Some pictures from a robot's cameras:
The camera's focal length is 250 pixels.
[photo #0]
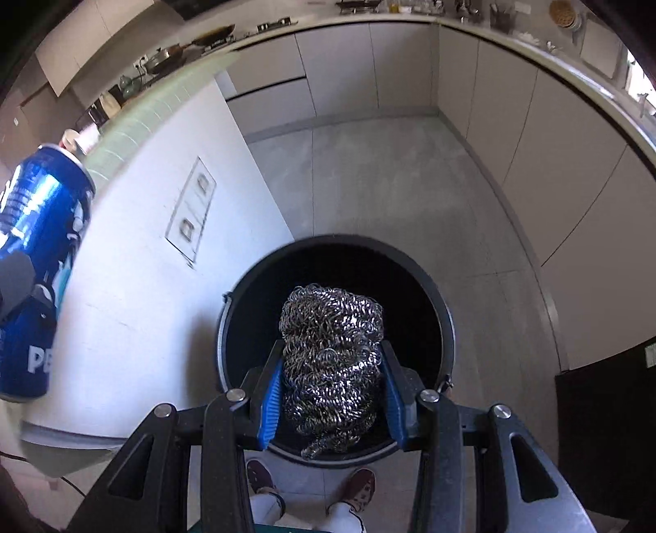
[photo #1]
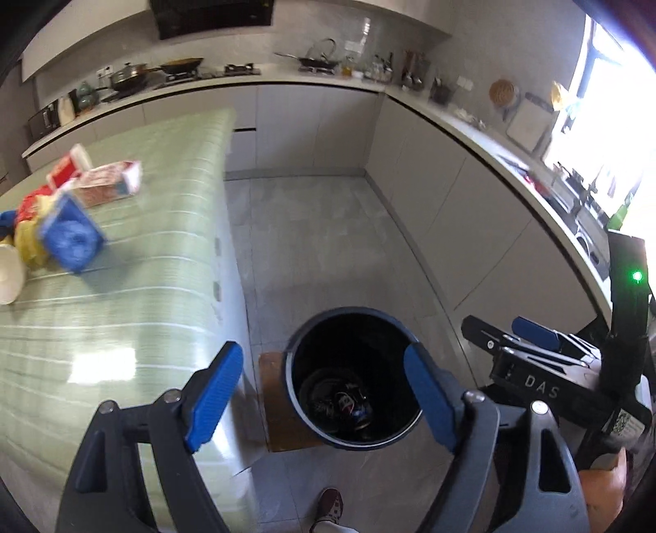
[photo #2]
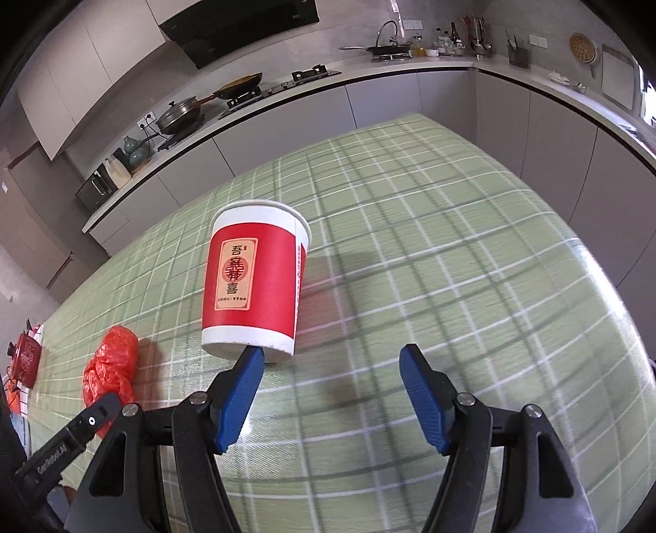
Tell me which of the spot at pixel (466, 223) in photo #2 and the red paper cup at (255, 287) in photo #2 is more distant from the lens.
The spot at pixel (466, 223) in photo #2.
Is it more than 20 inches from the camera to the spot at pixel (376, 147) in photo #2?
No.
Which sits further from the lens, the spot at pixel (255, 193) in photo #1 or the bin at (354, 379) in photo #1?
The spot at pixel (255, 193) in photo #1.
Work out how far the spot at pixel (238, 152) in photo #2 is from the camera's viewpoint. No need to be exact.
48 inches.
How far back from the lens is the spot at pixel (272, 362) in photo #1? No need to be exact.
23 inches.
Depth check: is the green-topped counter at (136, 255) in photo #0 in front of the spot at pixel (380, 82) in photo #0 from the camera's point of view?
Yes.
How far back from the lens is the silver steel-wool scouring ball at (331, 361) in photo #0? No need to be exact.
4 inches.
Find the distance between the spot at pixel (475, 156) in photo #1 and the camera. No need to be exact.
33 inches.
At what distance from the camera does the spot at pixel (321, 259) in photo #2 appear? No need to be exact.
7 inches.
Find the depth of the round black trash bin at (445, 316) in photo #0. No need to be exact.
9 inches.
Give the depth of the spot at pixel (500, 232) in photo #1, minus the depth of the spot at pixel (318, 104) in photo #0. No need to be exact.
-23 inches.
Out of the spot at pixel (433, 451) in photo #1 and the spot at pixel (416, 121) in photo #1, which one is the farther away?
The spot at pixel (416, 121) in photo #1.
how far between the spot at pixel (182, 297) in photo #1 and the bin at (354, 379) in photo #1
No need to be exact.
18 inches.
